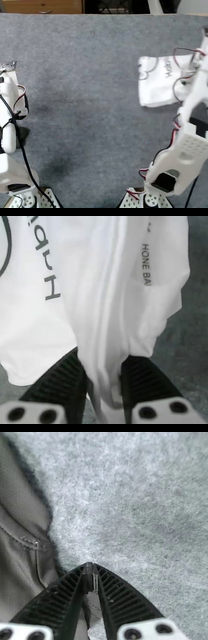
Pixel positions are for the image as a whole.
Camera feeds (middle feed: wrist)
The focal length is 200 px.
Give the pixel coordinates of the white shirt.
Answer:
(99, 281)

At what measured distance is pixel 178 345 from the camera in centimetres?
19.0

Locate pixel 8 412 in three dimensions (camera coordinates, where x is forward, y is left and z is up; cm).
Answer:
(7.4, 3.5, -3.3)

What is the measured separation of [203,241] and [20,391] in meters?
0.231

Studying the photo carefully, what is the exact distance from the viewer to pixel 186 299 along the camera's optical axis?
0.579 feet

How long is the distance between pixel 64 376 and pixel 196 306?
0.138 metres

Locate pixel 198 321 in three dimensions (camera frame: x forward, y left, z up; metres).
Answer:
(0.181, -0.089, -0.001)

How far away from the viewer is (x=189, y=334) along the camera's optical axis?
0.186 meters

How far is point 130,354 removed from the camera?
0.114 m

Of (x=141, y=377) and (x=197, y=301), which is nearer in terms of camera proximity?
(x=141, y=377)

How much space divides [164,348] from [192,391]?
59 mm

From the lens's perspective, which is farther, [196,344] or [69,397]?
[196,344]

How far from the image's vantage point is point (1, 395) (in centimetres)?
21.9

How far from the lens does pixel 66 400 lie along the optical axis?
8.3cm

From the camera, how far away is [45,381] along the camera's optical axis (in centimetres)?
9.3

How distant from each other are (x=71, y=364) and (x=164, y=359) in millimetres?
120

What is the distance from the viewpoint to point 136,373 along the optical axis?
3.88 inches

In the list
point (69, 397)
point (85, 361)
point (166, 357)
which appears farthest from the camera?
point (166, 357)
